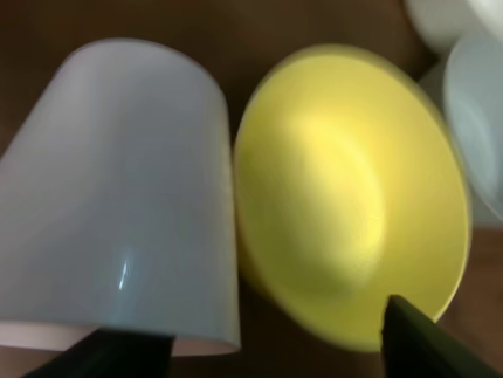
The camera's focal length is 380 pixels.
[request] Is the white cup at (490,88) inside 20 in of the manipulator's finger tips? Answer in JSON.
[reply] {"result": true}
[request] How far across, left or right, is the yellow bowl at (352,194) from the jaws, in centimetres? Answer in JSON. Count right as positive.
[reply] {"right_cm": 4.2}
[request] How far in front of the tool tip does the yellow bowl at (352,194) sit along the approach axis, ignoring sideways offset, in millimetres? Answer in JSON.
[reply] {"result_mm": 112}
